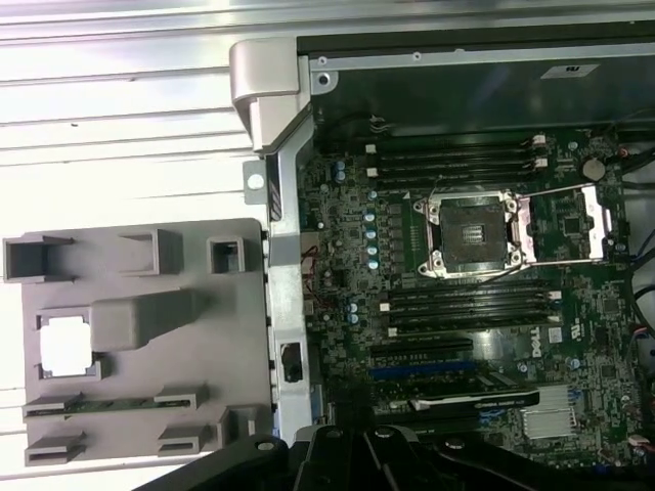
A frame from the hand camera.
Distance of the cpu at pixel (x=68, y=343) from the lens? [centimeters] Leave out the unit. 34.7
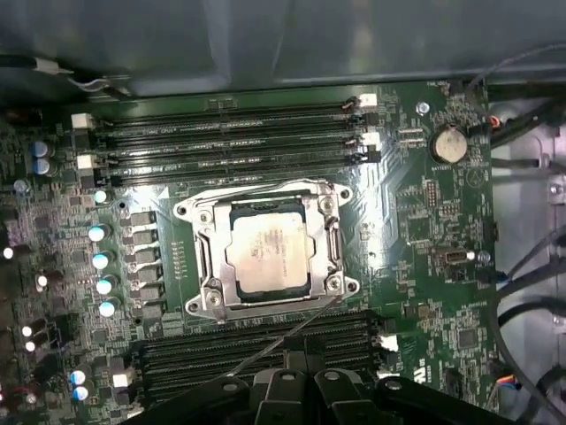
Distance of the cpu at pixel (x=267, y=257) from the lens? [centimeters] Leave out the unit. 19.8
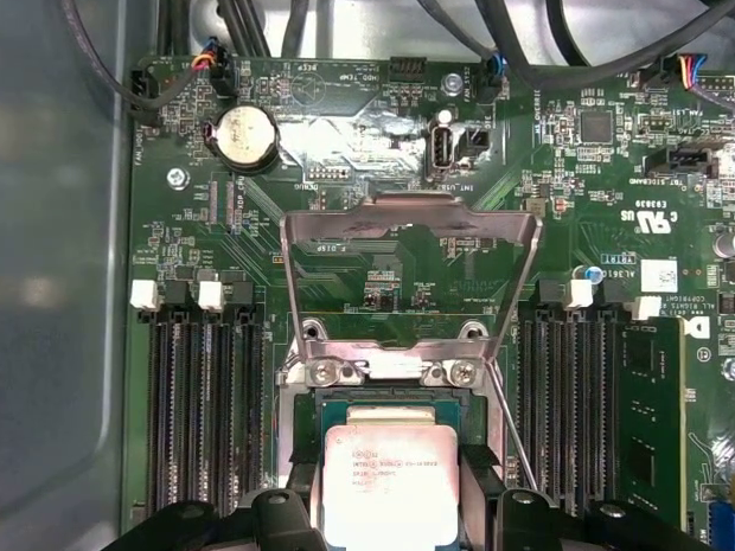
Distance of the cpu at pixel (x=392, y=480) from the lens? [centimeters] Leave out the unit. 14.5
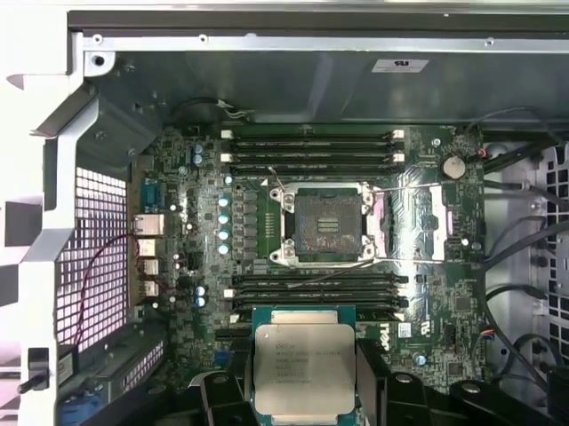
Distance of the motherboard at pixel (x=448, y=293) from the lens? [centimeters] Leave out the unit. 31.6
